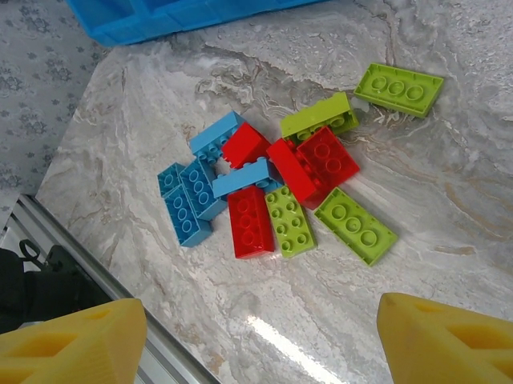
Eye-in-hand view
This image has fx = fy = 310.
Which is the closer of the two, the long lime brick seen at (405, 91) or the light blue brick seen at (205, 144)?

The long lime brick

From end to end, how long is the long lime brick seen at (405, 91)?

65 mm

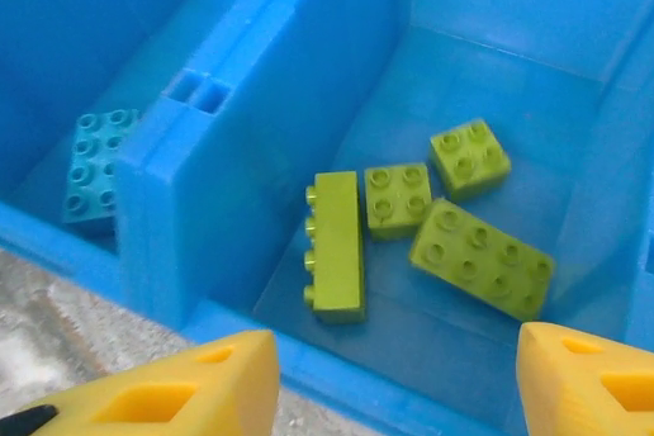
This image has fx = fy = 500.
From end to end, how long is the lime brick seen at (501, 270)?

62 mm

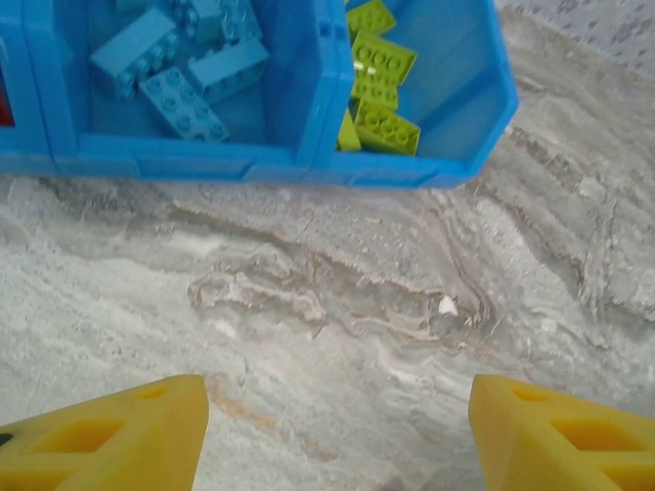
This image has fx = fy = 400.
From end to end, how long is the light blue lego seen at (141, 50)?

69 mm

